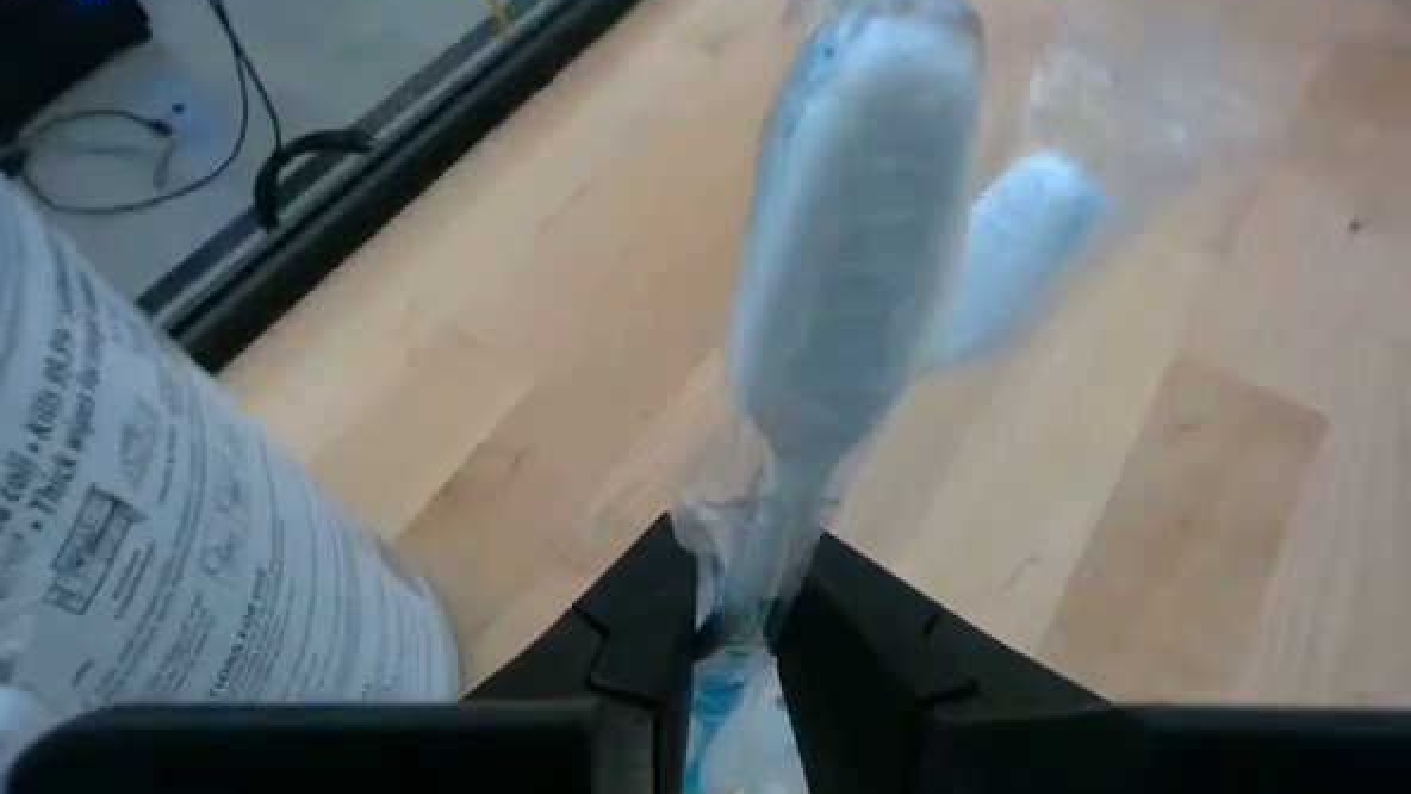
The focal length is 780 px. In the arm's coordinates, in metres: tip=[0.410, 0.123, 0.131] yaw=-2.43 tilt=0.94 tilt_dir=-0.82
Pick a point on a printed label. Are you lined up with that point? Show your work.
Printed label: at (103, 516)
Where the gripper would land if lowered straight down: (725, 538)
Offset right in the image ≈ -0.078 m
Offset up in the image ≈ -0.004 m
Image right, in the arm's axes = (cos(yaw), sin(yaw)) = (cos(-2.43), sin(-2.43)) = (-0.757, -0.653)
Image up, in the arm's axes = (-sin(yaw), cos(yaw)) = (0.653, -0.757)
Move = offset right × image right + offset up × image up = -0.078 × (-0.757, -0.653) + (-0.004) × (0.653, -0.757) = (0.056, 0.054) m
New position = tip + move = (0.410, 0.123) + (0.056, 0.054) = (0.466, 0.177) m
Length of the move = √(0.056² + 0.054²) = 0.078 m
Lined up (within 0.02 m)? 0.078 ≥ 0.02, so no
